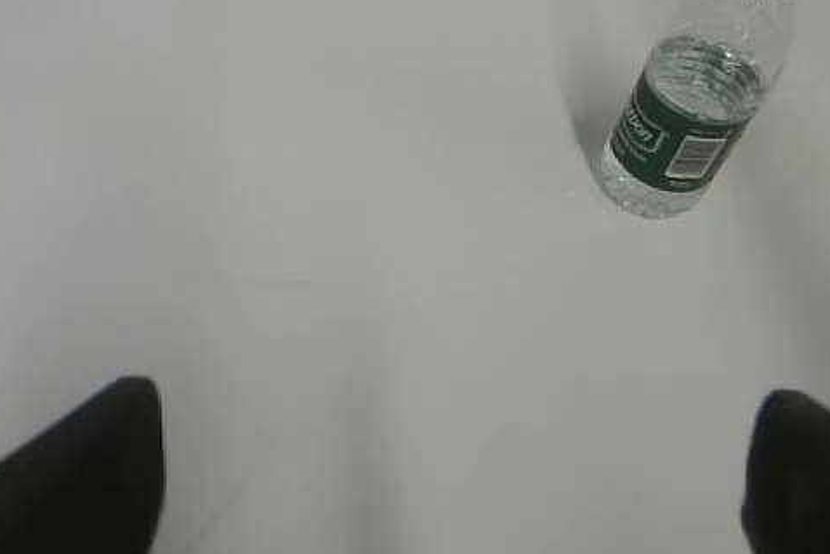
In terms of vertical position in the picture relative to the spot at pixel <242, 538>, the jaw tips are further up.
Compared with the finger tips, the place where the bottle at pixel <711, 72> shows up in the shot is higher.
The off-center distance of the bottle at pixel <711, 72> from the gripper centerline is 114 millimetres to the right.
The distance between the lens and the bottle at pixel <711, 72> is 389 millimetres.
